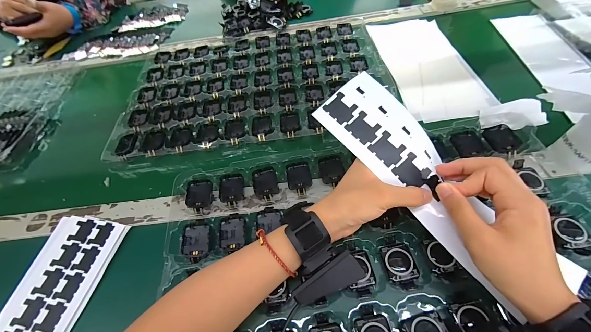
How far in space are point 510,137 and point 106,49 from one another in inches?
32.87

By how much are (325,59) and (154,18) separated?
20.16 inches

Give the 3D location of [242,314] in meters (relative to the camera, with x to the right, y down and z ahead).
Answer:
(-0.049, 0.137, 0.237)

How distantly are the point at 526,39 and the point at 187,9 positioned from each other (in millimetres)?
828

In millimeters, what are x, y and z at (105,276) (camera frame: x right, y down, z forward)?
(-235, 137, 316)

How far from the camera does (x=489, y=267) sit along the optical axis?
0.202 m

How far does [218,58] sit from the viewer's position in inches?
21.61

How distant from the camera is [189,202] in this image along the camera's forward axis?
1.105ft

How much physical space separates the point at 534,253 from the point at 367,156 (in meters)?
0.146

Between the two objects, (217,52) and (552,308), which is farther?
(217,52)

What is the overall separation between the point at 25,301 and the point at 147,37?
59.1cm

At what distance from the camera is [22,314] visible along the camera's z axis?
0.988 feet

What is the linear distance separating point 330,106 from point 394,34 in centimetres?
38.3

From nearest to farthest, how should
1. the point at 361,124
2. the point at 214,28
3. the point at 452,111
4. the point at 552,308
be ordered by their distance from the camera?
1. the point at 552,308
2. the point at 361,124
3. the point at 452,111
4. the point at 214,28

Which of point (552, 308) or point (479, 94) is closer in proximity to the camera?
point (552, 308)

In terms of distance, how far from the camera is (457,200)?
0.223 metres

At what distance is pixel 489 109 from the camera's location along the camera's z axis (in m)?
0.396

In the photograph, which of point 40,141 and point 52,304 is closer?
point 52,304

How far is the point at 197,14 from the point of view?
0.713 metres

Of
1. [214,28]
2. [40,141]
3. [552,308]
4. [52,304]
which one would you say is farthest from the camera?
[214,28]

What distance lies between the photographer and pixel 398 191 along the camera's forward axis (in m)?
0.237

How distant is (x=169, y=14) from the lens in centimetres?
69.2

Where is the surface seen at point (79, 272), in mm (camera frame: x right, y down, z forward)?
(-270, 134, 320)
